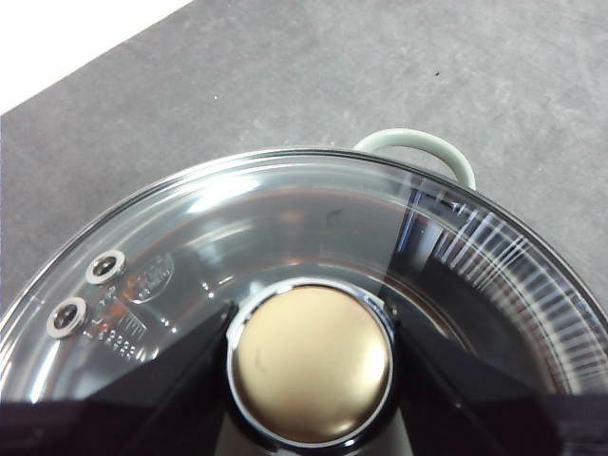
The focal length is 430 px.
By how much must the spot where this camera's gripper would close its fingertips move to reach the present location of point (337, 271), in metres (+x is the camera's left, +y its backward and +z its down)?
(-0.011, -0.049, -0.009)

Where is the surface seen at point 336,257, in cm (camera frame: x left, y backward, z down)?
(-1.1, -18.3, 1.2)

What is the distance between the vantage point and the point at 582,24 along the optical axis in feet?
1.60

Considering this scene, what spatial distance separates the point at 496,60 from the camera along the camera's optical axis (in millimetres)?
455

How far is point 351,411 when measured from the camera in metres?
0.09

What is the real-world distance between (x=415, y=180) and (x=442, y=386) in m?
0.11

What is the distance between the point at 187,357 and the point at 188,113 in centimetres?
35.5

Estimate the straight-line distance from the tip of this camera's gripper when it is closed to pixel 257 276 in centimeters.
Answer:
5.1

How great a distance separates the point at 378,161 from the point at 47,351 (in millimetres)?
142

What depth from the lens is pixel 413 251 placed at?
6.97 inches

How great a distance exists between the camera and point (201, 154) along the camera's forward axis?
15.20 inches

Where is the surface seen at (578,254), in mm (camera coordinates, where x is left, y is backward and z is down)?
(-210, -341, 20)

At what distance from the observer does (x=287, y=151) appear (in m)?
0.19

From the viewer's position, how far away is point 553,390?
0.15 m

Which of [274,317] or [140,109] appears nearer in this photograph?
[274,317]

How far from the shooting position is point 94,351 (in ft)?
0.50

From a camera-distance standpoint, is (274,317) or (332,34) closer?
(274,317)

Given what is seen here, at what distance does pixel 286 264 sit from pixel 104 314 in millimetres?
71

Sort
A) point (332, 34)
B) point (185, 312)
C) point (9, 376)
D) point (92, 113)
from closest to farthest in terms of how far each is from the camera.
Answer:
1. point (9, 376)
2. point (185, 312)
3. point (92, 113)
4. point (332, 34)

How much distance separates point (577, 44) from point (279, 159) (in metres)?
0.45

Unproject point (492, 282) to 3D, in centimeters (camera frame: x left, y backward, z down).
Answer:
(-6.9, -16.5, 2.1)

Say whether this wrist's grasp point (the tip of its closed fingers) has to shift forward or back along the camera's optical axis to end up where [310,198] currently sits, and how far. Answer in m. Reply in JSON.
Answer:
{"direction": "forward", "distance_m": 0.050}

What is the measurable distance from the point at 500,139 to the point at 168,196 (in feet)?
1.08

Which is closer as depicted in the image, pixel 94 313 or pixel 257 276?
pixel 94 313

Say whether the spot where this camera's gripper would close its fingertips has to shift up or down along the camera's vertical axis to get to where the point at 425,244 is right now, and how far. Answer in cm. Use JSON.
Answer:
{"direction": "up", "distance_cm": 2.0}

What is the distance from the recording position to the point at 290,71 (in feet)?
1.45

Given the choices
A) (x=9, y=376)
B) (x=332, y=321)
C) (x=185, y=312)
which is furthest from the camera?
(x=185, y=312)
